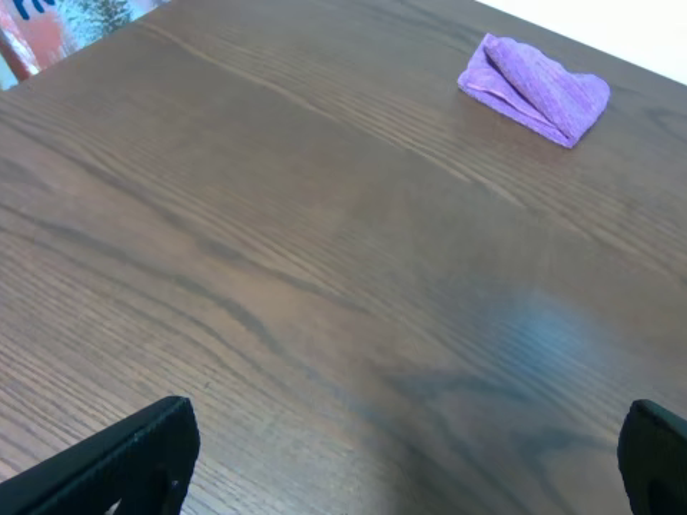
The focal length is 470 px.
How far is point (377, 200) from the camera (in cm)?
44.8
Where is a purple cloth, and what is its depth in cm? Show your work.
Location: (551, 99)
Edge pixels: (474, 55), (595, 119)
Size in the image = √((595 − 474)² + (119 − 55)²) = 137 px
Real size ≈ 15.8 cm
Distance from the camera = focal length × real size ÷ size in the image = 470 × 15.8 ÷ 137 = 54.2 cm
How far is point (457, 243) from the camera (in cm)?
43.1
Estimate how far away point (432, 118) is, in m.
0.524
